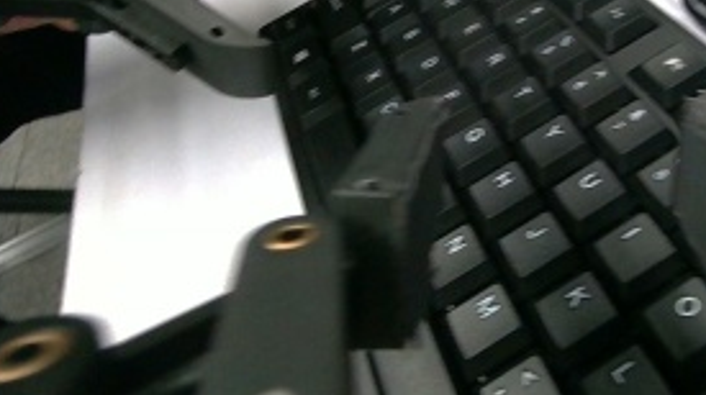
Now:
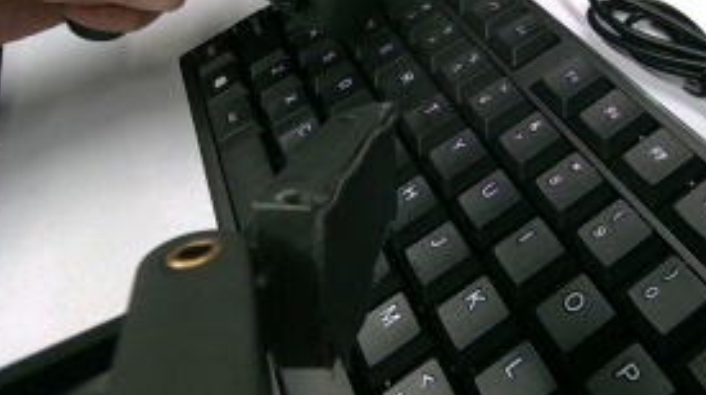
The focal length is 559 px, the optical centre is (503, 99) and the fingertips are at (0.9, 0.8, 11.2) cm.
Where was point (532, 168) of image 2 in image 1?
[634, 160]
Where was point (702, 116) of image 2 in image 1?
out of view
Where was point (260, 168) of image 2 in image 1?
[345, 144]
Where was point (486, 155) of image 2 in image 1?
[584, 143]
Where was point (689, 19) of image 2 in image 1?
out of view
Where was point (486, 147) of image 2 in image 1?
[584, 135]
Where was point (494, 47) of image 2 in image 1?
[587, 30]
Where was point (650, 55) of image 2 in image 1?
out of view
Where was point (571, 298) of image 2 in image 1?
[681, 301]
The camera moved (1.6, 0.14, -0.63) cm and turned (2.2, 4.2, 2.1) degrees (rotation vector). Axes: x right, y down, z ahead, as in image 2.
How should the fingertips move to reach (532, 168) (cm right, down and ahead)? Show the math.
Match in image 1: (634, 160)
Lens distortion: small
With the camera's turn undone = (634, 160) rotated by (-2.2, -4.2, -2.1) degrees = (594, 177)
Parallax in x = 594 − 532 = 62 px
Pixels from centre = 594 − 503 = 91 px
Depth = (focal length × move right − pixels from centre × move ahead) / parallax = (559 × 1.6 − 91 × (-0.63)) / 62 = (894.4 − (-57.33)) / 62 = 951.73 / 62 = 15.4 cm
Right of the camera = (x − centre x) × depth / focal length = (532 − 503) × 15.4 / 559 = 0.8 cm
Down from the camera = (y − centre y) × depth / focal length = (168 − 99) × 15.4 / 559 = 1.9 cm
From the fingertips = (right, down, depth) − fingertips = (0.8, 1.9, 15.4) − (0.9, 0.8, 11.2) = (-0.1, 1.1, 4.2) cm
If I closed now, would that point be between the fingertips? no
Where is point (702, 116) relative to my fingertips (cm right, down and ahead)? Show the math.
Match in image 1: out of view, so can't triangulate
Depth ≈ 17.4 cm
Right of the camera = (x − centre x) × depth / focal length = (702 − 503) × 17.4 / 559 = 6.2 cm
Down from the camera = (y − centre y) × depth / focal length = (116 − 99) × 17.4 / 559 = 0.5 cm
From the fingertips = (right, down, depth) − fingertips = (6.2, 0.5, 17.4) − (0.9, 0.8, 11.2) = (5.3, -0.3, 6.2) cm
If I closed now, would that point be between the fingertips? no
